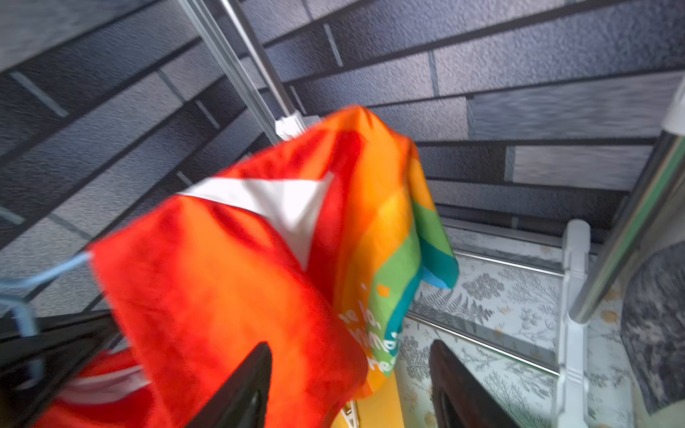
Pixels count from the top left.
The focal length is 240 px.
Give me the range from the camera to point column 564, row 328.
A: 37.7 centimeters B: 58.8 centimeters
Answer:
A
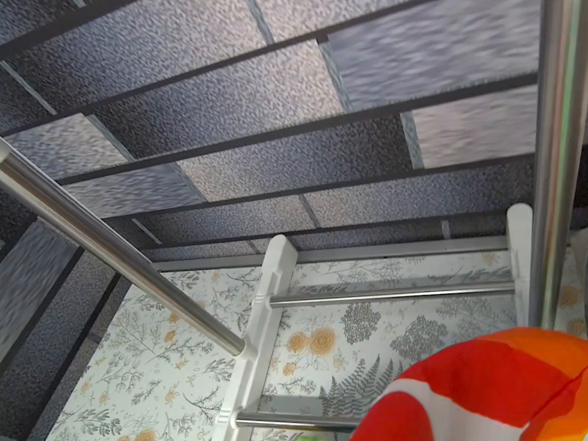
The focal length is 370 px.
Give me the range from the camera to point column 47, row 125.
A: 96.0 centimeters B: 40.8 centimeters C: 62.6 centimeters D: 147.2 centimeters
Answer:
C
